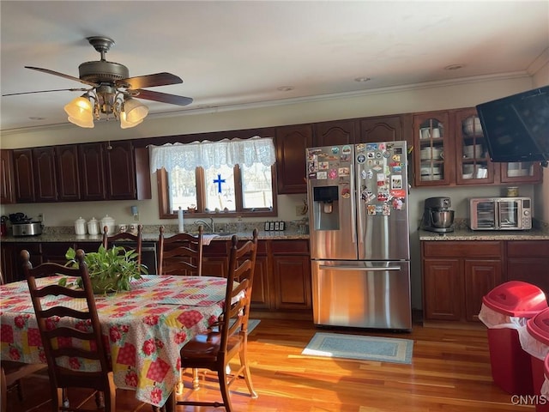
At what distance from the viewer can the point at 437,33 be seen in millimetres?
2543

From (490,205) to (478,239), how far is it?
0.44 metres

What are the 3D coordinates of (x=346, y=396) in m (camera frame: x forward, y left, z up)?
(2.45, -0.47, -1.24)

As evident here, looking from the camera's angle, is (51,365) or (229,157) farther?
(229,157)

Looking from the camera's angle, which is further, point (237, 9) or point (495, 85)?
point (495, 85)

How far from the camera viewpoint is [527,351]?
1.92 metres

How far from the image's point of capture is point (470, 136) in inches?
142

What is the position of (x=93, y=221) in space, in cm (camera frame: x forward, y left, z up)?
(488, 234, -19)

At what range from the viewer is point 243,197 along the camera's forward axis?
15.0ft

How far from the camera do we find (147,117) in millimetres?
4766

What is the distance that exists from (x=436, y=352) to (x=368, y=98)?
8.48ft

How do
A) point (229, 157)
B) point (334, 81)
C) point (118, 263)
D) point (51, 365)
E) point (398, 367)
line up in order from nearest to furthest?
point (51, 365)
point (118, 263)
point (398, 367)
point (334, 81)
point (229, 157)

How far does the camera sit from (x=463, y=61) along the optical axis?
10.5ft

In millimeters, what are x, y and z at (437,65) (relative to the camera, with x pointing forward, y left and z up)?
(3287, -1423, 1228)

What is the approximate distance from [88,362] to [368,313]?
2406 millimetres

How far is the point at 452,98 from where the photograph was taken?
12.6 ft

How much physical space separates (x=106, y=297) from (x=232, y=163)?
2.48 m

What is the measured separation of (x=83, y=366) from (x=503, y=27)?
3241 mm

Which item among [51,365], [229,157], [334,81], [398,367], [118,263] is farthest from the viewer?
[229,157]

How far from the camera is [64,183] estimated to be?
485cm

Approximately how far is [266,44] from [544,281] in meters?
3.01

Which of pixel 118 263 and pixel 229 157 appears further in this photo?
pixel 229 157

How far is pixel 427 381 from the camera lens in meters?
2.57
